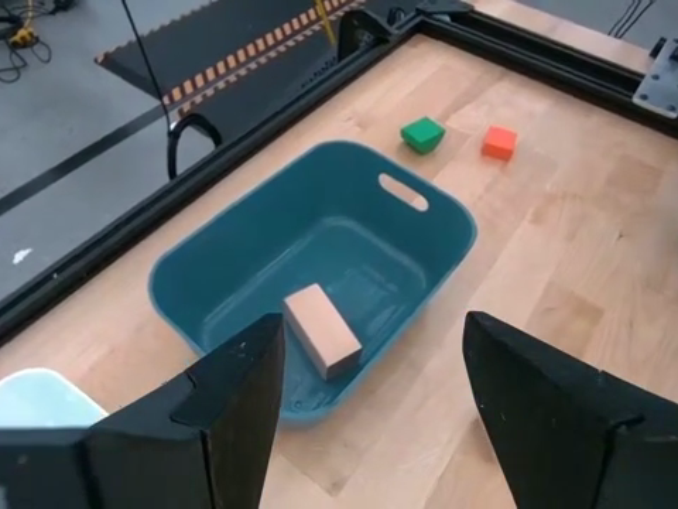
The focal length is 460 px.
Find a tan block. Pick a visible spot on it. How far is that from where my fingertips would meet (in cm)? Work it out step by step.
Where the fingertips would meet: at (371, 339), depth ≈ 11.0 cm
Tan block: at (324, 328), depth ≈ 32.5 cm
Forward = object depth - fingertip depth = 32.5 - 11.0 = 21.5 cm
Right of the fingertips ≈ -1.3 cm
Down from the fingertips ≈ 3.0 cm
Distance = √(forward² + right² + down²) = √(21.5² + (-1.3)² + 3.0²) = 21.7 cm
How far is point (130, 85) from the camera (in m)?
2.047
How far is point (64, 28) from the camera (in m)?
2.313
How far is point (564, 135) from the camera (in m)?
0.517
